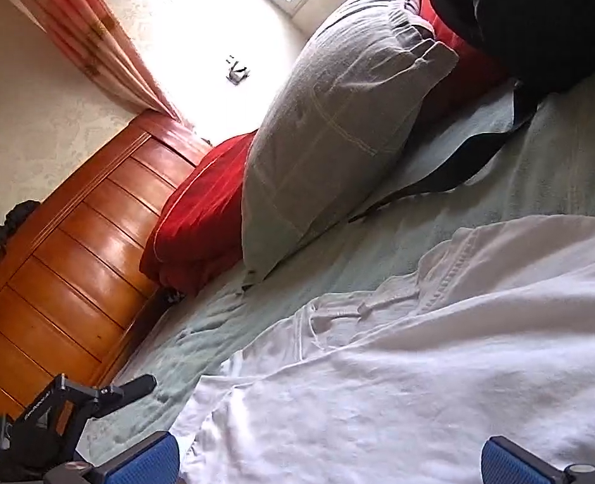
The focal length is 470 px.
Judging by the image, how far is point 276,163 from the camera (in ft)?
2.09

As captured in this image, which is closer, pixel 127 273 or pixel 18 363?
pixel 18 363

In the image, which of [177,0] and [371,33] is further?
[177,0]

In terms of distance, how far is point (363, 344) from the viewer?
271 mm

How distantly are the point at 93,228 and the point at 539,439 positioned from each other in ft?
4.96

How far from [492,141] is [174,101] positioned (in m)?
1.64

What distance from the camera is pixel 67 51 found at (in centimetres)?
163.1

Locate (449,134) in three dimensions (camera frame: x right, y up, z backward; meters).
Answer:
(0.162, 0.122, -0.490)

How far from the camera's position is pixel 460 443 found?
0.15 meters

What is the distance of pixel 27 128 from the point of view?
1.50m

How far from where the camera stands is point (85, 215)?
4.733 ft

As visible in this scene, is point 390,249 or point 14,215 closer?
point 390,249

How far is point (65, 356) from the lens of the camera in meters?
1.23

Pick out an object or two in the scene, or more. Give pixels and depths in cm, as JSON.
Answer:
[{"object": "white shirt", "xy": [475, 401], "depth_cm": 16.0}]

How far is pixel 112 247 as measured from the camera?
1.44 meters

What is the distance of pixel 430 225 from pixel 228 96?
1910 millimetres

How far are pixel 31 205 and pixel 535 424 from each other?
1.58 meters

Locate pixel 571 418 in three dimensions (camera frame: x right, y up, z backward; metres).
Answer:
(0.084, -0.051, -0.120)
